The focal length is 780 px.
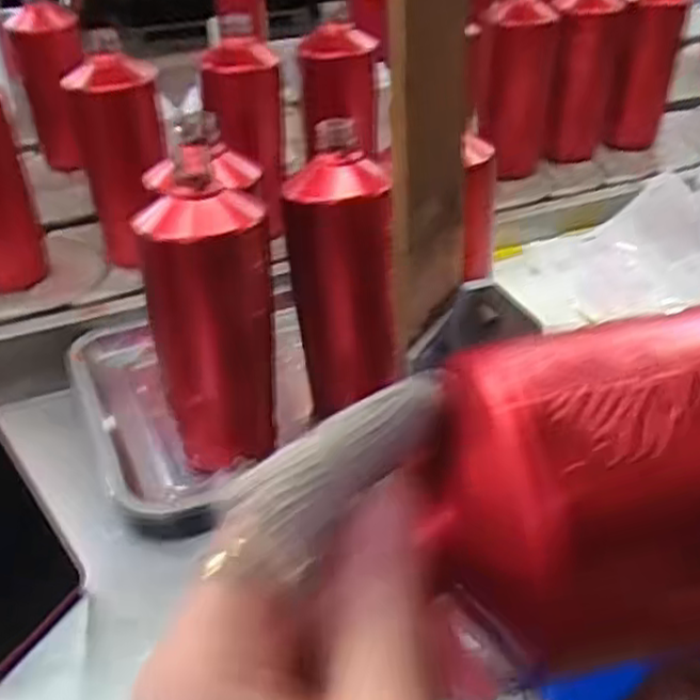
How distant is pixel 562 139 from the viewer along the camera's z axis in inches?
39.47

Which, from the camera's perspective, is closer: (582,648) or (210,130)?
(582,648)

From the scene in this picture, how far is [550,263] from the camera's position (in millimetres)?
845

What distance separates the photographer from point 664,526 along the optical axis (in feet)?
0.559

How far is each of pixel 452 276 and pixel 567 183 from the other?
19.59 inches

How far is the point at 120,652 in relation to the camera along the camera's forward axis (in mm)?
426

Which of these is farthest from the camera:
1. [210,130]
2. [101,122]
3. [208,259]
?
[101,122]

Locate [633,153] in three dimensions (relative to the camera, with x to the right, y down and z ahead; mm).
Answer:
(378, -263, 1059)

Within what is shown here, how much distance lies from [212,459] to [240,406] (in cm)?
4.3

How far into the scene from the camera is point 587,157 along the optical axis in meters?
1.044

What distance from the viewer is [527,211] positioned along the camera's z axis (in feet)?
2.889

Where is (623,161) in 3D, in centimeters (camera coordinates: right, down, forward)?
(36.2, -24.9, 104.7)

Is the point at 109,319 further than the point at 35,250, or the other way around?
the point at 35,250

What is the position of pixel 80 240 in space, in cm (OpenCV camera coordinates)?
(-28.5, -11.6, 81.7)

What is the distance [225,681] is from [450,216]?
1.183 feet

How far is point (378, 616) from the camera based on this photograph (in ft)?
0.527

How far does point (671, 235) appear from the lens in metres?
0.830

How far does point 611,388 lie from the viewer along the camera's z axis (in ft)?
0.551

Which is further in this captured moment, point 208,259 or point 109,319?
point 109,319

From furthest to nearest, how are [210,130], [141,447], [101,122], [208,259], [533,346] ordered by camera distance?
[101,122] → [141,447] → [210,130] → [208,259] → [533,346]

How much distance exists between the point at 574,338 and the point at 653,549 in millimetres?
56

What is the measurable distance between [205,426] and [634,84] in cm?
78.9

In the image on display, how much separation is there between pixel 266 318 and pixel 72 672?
0.771 feet
